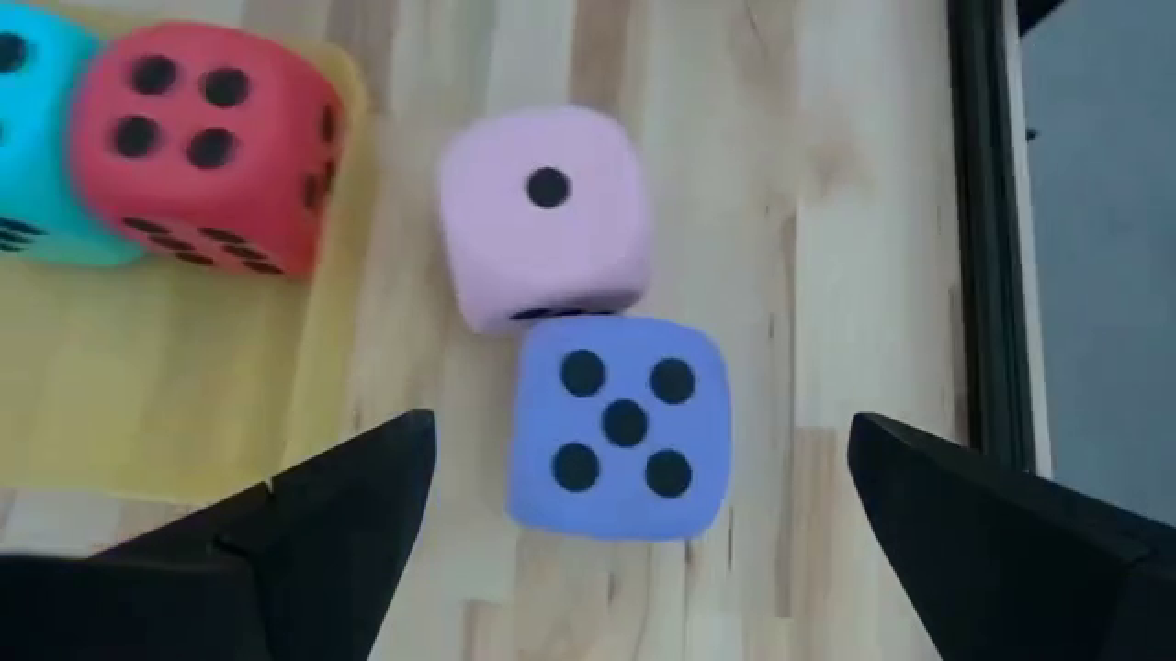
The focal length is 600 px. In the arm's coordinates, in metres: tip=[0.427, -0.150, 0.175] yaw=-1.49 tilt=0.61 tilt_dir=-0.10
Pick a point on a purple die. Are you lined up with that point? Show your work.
Purple die: at (618, 426)
Going straight down, the gripper lands at: (582, 454)
Gap right in the image ~ 0.013 m
Gap up in the image ~ 0.010 m
Image right, in the arm's axes = (cos(yaw), sin(yaw)) = (cos(-1.49), sin(-1.49)) = (0.081, -0.997)
Image up, in the arm's axes = (-sin(yaw), cos(yaw)) = (0.997, 0.081)
Move = gap right * image right + gap up * image up = 0.013 * (0.081, -0.997) + 0.010 * (0.997, 0.081) = (0.011, -0.012) m
Goal = tip + move = (0.427, -0.150) + (0.011, -0.012) = (0.438, -0.162) m
Distance to move = sqrt(0.011**2 + (-0.012)**2) = 0.016 m
Lined up (within 0.02 m)? 0.016 < 0.02, so yes
